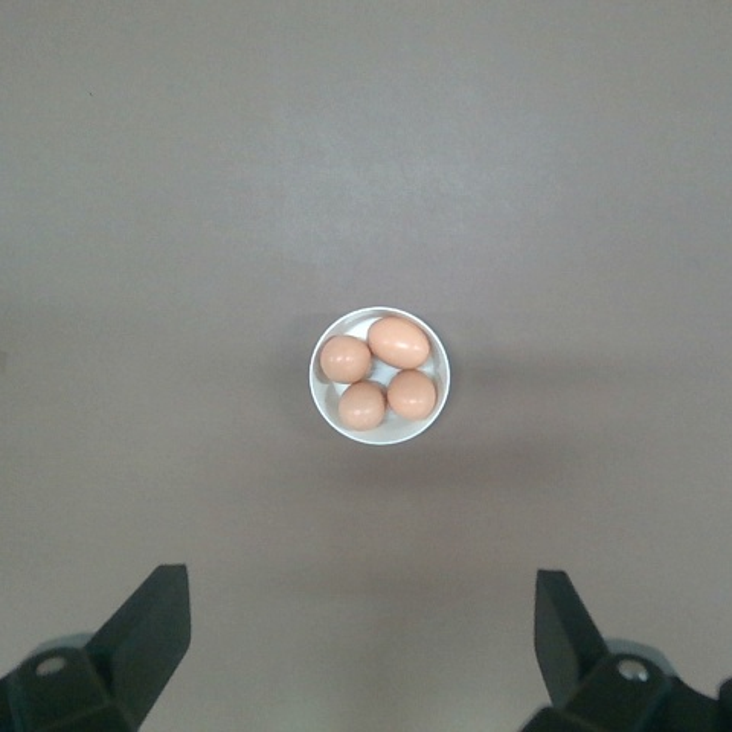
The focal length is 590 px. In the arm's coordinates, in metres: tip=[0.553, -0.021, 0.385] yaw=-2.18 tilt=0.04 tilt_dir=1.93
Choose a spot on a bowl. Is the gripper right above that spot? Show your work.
Bowl: pixel (394, 430)
Where the gripper would land: (398, 378)
Error right in the picture: about -0.005 m
Error up in the picture: about -0.046 m
Picture right, in the arm's axes = (cos(yaw), sin(yaw)) = (cos(-2.18), sin(-2.18)) = (-0.572, -0.820)
Picture up, in the arm's axes = (-sin(yaw), cos(yaw)) = (0.820, -0.572)
Move = error right * picture right + error up * picture up = -0.005 * (-0.572, -0.820) + (-0.046) * (0.820, -0.572) = (-0.035, 0.030) m
Target = tip + move = (0.553, -0.021) + (-0.035, 0.030) = (0.518, 0.009) m
Distance to move = sqrt((-0.035)^2 + 0.030^2) = 0.046 m
Lined up (within 0.02 m)? 0.046 >= 0.02, so no
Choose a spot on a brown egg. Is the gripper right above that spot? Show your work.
Brown egg: pixel (410, 389)
Where the gripper would land: (398, 378)
Error right in the picture: about 0.011 m
Error up in the picture: about -0.008 m
Picture right, in the arm's axes = (cos(yaw), sin(yaw)) = (cos(-2.18), sin(-2.18)) = (-0.572, -0.820)
Picture up, in the arm's axes = (-sin(yaw), cos(yaw)) = (0.820, -0.572)
Move = error right * picture right + error up * picture up = 0.011 * (-0.572, -0.820) + (-0.008) * (0.820, -0.572) = (-0.013, -0.004) m
Target = tip + move = (0.553, -0.021) + (-0.013, -0.004) = (0.540, -0.025) m
Distance to move = sqrt((-0.013)^2 + (-0.004)^2) = 0.014 m
Lined up (within 0.02 m)? 0.014 < 0.02, so yes
